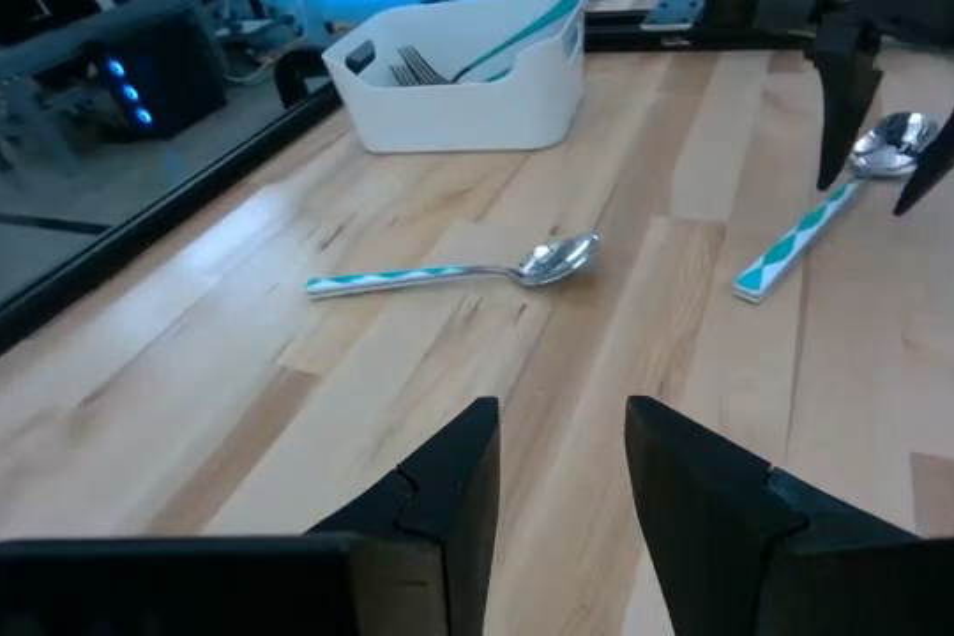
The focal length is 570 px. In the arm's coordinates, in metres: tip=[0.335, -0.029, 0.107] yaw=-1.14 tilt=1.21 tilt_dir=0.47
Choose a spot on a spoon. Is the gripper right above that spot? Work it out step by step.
Spoon: at (887, 149)
Where the gripper would land: below the picture
Gap right in the picture ≈ 0.219 m
Gap up in the picture ≈ 0.271 m
Picture right, in the arm's axes = (cos(yaw), sin(yaw)) = (cos(-1.14), sin(-1.14)) = (0.418, -0.909)
Picture up, in the arm's axes = (-sin(yaw), cos(yaw)) = (0.909, 0.418)
Move = gap right × picture right + gap up × picture up = 0.219 × (0.418, -0.909) + 0.271 × (0.909, 0.418) = (0.338, -0.086) m
Goal = tip + move = (0.335, -0.029) + (0.338, -0.086) = (0.673, -0.115) m
Distance to move = √(0.338² + (-0.086)²) = 0.349 m
Lined up (within 0.02 m)? 0.349 ≥ 0.02, so no
